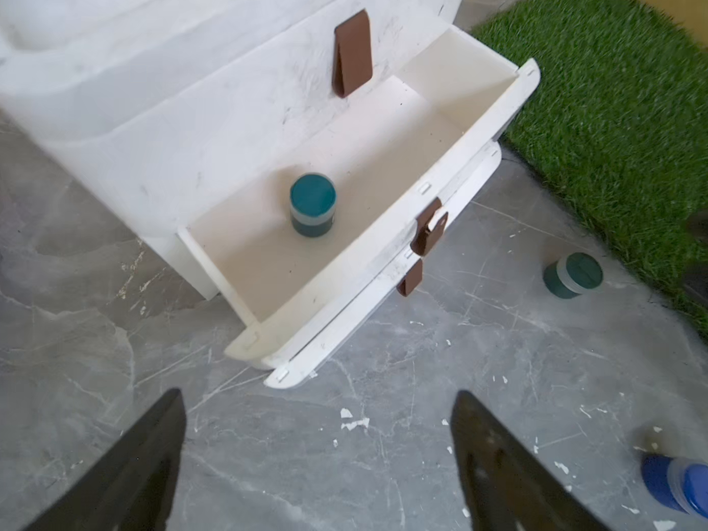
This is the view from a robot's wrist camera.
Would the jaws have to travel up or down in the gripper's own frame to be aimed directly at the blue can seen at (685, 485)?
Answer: down
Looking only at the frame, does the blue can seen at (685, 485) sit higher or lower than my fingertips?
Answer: lower
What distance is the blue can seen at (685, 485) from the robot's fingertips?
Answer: 32.6 centimetres
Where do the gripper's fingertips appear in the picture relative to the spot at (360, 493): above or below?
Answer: above
